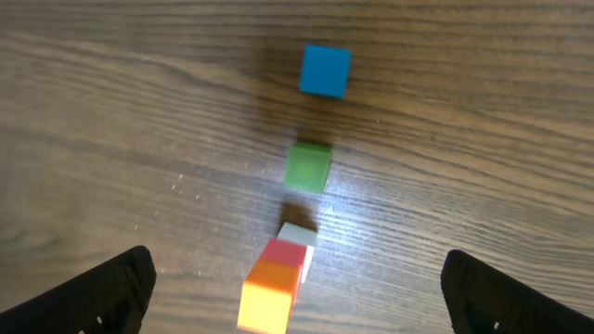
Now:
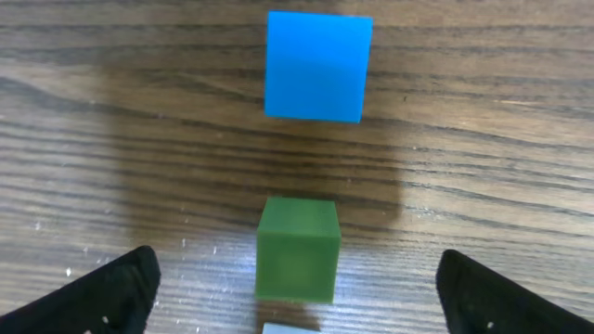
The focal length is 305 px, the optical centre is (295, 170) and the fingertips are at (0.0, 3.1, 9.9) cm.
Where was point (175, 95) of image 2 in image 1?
[256, 82]
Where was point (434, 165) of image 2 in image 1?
[390, 132]
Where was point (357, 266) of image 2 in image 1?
[343, 190]
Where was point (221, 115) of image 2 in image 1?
[278, 94]
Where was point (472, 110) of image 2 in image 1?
[411, 103]
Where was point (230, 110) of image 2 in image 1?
[283, 92]
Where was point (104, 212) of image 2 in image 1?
[207, 142]
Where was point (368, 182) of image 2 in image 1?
[351, 138]
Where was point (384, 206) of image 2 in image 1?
[360, 154]
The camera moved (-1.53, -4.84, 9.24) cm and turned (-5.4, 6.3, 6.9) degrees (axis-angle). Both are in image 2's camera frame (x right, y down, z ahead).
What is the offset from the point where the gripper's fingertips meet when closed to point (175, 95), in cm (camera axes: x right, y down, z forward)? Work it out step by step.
Same point in image 1: (256, 82)
Lens distortion: small
Corrected for the turn = (256, 82) rotated by (5.4, -6.3, -6.9) degrees = (207, 55)
Shift in y = 55 - 95 = -40 px
Pixels from centre = 55 - 170 = -115 px
Depth = (focal length * move down - pixels from centre * move ahead) / shift = (305 * (-4.84) - (-115) * 9.24) / (-40) = (-1476.2 - (-1062.6)) / (-40) = -413.6 / (-40) = 10.3 cm
Right of the camera = (x - centre x) * depth / focal length = (175 - 295) * 10.3 / 305 = -4.1 cm
Down from the camera = (y - centre y) * depth / focal length = (95 - 170) * 10.3 / 305 = -2.5 cm
Offset = (right, down, depth) - fingertips = (-4.1, -2.5, 10.3) - (0.0, 3.1, 9.9) = (-4.1, -5.6, 0.4) cm
Is that point where the fingertips would close? no
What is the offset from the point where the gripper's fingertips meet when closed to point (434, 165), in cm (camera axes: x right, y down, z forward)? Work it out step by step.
Same point in image 1: (390, 132)
Lens distortion: small
Corrected for the turn = (390, 132) rotated by (5.4, -6.3, -6.9) degrees = (349, 95)
Shift in x = 349 - 434 = -85 px
Pixels from centre = 349 - 295 = 54 px
Depth = (focal length * move right - pixels from centre * move ahead) / shift = (305 * (-1.53) - 54 * 9.24) / (-85) = (-466.65 - 498.96) / (-85) = -965.61 / (-85) = 11.4 cm
Right of the camera = (x - centre x) * depth / focal length = (434 - 295) * 11.4 / 305 = 5.2 cm
Down from the camera = (y - centre y) * depth / focal length = (165 - 170) * 11.4 / 305 = -0.2 cm
Offset = (right, down, depth) - fingertips = (5.2, -0.2, 11.4) - (0.0, 3.1, 9.9) = (5.2, -3.3, 1.5) cm
Is that point where the fingertips would close? no
